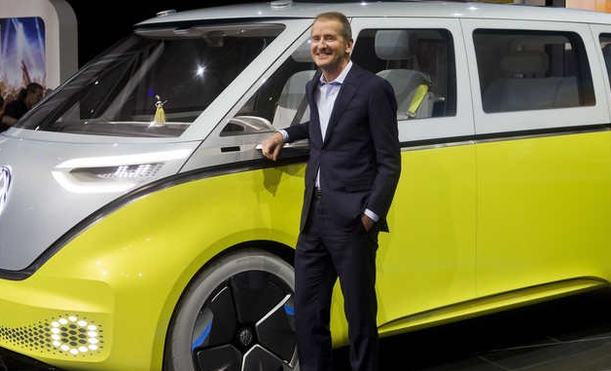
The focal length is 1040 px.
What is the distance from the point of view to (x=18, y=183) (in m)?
4.11

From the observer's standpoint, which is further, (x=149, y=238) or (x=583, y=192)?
(x=583, y=192)

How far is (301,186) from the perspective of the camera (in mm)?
4260

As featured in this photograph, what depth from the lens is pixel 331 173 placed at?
3947 millimetres

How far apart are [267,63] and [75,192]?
93 cm

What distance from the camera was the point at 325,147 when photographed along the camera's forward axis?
3.98 m

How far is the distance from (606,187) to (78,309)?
9.38ft

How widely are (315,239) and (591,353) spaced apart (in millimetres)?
1950

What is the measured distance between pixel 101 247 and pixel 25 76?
796cm

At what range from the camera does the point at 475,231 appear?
476 centimetres

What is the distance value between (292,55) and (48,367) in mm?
1581

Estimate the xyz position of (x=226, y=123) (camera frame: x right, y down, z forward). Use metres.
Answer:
(-0.31, -0.24, 4.09)

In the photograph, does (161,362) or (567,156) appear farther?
(567,156)

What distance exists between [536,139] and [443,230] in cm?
75

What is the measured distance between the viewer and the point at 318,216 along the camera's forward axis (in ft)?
13.2

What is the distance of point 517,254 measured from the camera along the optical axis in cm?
496

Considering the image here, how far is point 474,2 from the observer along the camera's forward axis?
5202 mm

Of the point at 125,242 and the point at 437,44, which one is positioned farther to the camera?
the point at 437,44

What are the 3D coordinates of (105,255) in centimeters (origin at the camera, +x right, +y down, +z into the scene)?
(-74, 26, 384)

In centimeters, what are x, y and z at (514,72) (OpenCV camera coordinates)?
(102, -55, 511)

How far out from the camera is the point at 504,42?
200 inches
